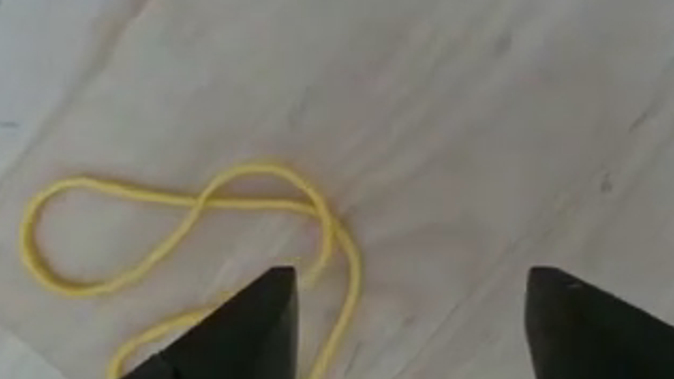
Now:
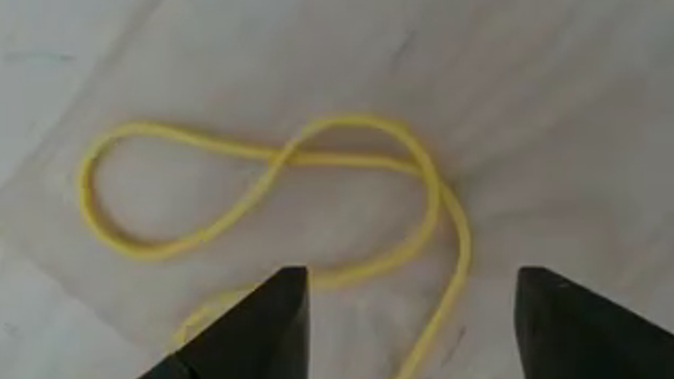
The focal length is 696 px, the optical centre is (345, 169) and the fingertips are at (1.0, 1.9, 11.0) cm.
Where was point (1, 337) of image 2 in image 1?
out of view
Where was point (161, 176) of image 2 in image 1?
[94, 224]
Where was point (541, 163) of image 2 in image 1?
[412, 198]
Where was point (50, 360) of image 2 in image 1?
out of view
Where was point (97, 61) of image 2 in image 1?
[38, 125]
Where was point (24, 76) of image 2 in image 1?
out of view
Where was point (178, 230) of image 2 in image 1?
[110, 271]
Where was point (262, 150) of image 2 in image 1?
[182, 198]
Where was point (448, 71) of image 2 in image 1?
[333, 126]
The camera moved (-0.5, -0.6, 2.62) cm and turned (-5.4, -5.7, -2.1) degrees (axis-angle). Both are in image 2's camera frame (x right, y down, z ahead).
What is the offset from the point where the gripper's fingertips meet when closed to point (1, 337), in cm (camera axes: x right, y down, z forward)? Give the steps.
In image 1: out of view, so can't triangulate
Depth by eye ≈ 15.4 cm
Right of the camera = (x - centre x) · depth / focal length = (1 - 345) · 15.4 / 696 = -7.6 cm
Down from the camera = (y - centre y) · depth / focal length = (337 - 169) · 15.4 / 696 = 3.7 cm
Offset = (right, down, depth) - fingertips = (-7.6, 3.7, 15.4) - (1.0, 1.9, 11.0) = (-8.6, 1.8, 4.4) cm
Is that point where the fingertips would close? no
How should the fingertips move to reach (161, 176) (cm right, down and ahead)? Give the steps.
In image 1: (94, 224)
Lens distortion: small
Without the rotation = (94, 224) rotated by (5.4, 5.7, 2.1) degrees = (170, 150)
Disparity in y = 150 - 176 = -26 px
Pixels from centre = 150 - 169 = -19 px
Depth = (focal length · move down - pixels from centre · move ahead) / disparity = (696 · (-0.6) - (-19) · 2.62) / (-26) = (-417.6 - (-49.78)) / (-26) = -367.82 / (-26) = 14.1 cm
Right of the camera = (x - centre x) · depth / focal length = (161 - 345) · 14.1 / 696 = -3.7 cm
Down from the camera = (y - centre y) · depth / focal length = (176 - 169) · 14.1 / 696 = 0.1 cm
Offset = (right, down, depth) - fingertips = (-3.7, 0.1, 14.1) - (1.0, 1.9, 11.0) = (-4.7, -1.8, 3.1) cm
Is that point where the fingertips would close? no
